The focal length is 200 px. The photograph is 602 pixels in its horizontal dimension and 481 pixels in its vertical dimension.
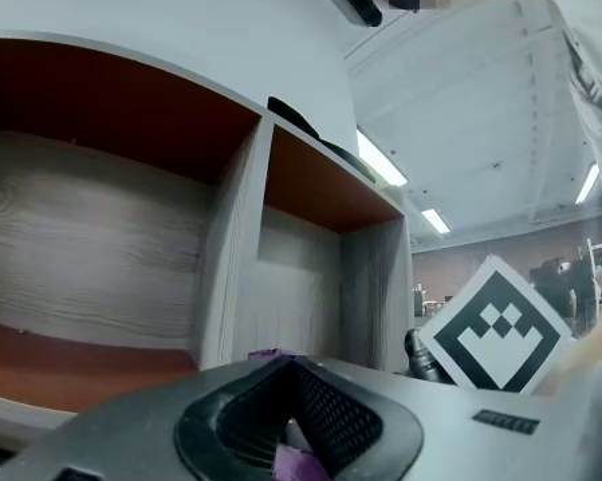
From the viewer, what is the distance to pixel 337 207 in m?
0.296

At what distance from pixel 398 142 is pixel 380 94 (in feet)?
2.288

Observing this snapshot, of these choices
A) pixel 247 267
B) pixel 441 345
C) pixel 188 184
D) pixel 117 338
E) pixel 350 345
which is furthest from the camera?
pixel 350 345

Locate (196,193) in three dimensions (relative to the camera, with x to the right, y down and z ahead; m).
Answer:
(-0.130, -0.060, 0.233)

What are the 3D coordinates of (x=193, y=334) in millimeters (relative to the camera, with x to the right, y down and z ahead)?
(-106, 92, 172)

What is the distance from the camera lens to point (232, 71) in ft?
1.038

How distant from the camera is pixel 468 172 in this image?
235.5 centimetres

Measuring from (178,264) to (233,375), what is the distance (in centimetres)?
16.8

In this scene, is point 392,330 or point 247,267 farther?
point 392,330

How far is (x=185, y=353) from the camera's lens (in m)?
0.175

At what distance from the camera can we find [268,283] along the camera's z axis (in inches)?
10.81

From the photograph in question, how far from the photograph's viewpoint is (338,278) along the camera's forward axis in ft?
1.227

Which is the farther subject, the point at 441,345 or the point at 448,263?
the point at 448,263

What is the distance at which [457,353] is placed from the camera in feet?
0.246

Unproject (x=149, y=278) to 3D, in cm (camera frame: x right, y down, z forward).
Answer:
(-15.9, 3.8, 17.9)

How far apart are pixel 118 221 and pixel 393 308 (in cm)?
37.5

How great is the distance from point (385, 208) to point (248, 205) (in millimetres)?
226

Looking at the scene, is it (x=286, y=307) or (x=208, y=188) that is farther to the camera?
(x=286, y=307)

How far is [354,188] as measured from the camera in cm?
24.4

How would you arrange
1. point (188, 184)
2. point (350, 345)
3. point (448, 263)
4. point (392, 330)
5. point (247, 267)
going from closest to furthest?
point (247, 267)
point (188, 184)
point (392, 330)
point (350, 345)
point (448, 263)

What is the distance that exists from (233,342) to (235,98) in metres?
0.171

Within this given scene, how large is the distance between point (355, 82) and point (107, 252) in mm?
2065

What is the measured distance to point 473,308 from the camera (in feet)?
0.266
